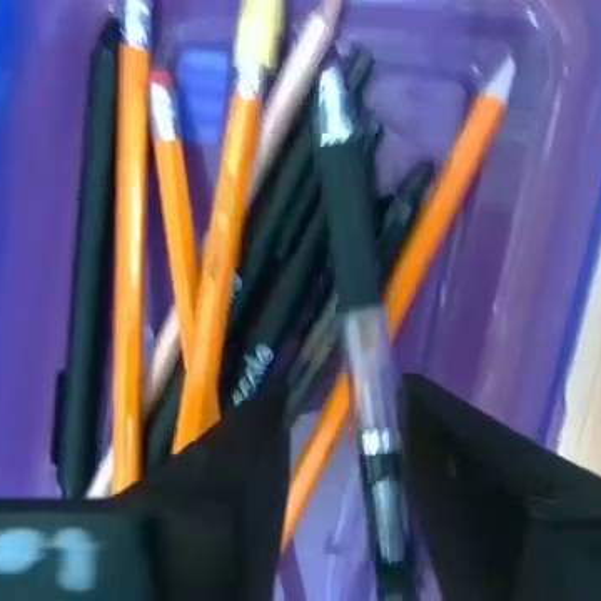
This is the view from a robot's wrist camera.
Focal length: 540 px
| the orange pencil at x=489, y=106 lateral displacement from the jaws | right 3.4 cm |
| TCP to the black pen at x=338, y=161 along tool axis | 3.1 cm |
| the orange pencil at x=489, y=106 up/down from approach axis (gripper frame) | up 5.6 cm |
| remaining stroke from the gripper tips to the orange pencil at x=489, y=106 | 3.7 cm |
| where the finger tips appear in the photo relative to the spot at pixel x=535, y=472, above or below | above |
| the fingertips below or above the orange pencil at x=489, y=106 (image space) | below |
